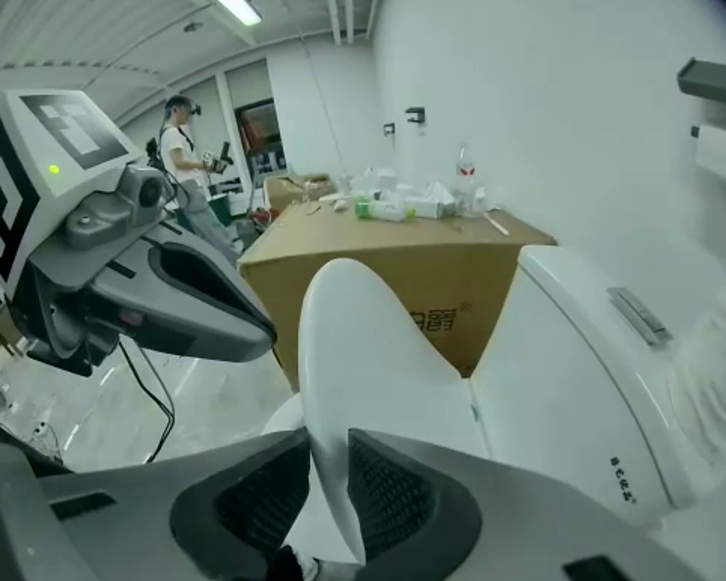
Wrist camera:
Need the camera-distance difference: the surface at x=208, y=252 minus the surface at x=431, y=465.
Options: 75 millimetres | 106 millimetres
75 millimetres
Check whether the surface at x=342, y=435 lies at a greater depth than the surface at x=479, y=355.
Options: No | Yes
No
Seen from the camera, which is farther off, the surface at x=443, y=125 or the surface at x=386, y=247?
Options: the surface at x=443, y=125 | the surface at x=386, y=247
the surface at x=443, y=125
